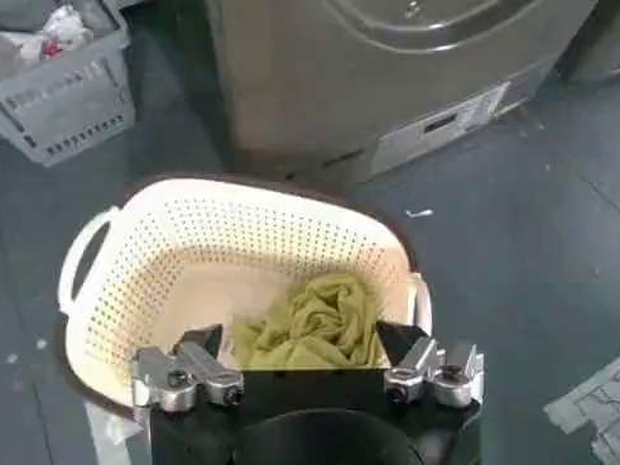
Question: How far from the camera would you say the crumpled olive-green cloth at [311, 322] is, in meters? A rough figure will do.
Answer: 0.57 meters

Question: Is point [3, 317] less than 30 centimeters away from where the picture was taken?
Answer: no

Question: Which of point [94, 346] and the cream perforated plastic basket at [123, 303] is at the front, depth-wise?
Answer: point [94, 346]

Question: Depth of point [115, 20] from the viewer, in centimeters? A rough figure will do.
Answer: 62 centimeters

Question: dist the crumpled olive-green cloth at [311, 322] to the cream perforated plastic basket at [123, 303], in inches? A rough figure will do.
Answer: 10 inches

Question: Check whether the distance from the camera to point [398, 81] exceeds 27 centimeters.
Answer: yes

